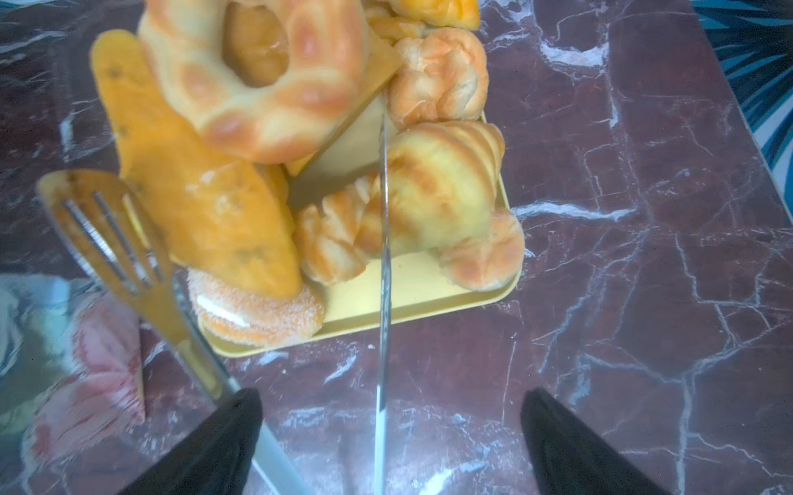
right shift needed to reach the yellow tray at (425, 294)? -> yes
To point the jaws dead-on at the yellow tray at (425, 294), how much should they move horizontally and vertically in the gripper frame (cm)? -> 2.9 cm to the right and 5.4 cm down
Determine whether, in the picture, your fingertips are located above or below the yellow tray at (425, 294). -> below
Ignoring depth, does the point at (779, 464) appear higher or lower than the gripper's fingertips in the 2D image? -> lower
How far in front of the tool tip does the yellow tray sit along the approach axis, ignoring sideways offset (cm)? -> 13.1 cm
